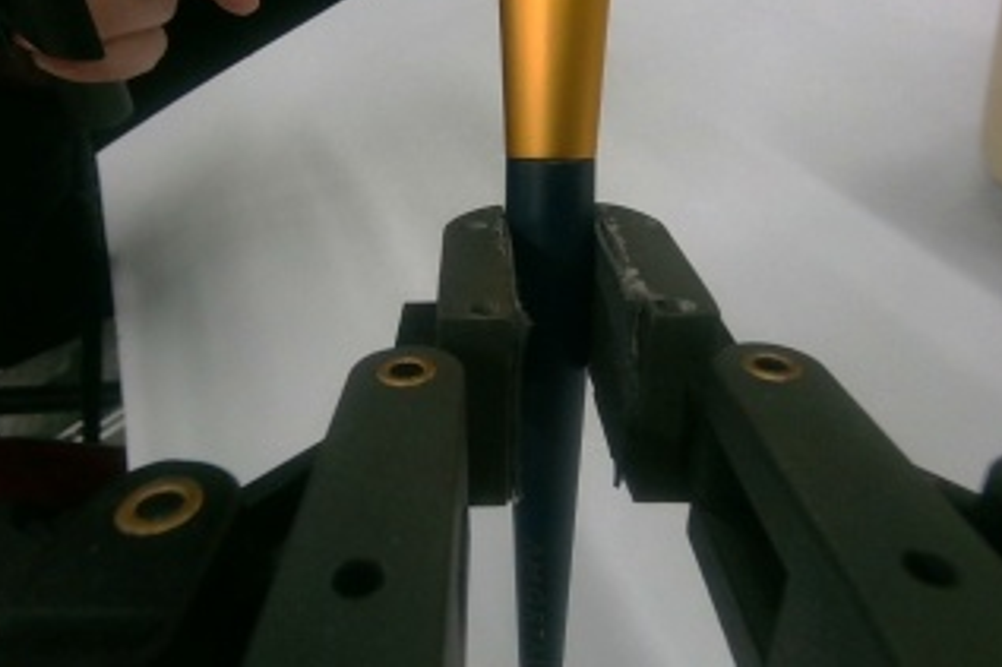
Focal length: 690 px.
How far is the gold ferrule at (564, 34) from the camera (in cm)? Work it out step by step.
Real size ≈ 1.2 cm
Edges: (504, 34), (605, 34)
Apparent size = 605 - 504 = 101 px
Distance from the camera = focal length · real size / apparent size = 690 · 1.2 / 101 = 8.2 cm
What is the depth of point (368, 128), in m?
0.367
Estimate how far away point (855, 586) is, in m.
0.048
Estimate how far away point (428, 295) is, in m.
0.271
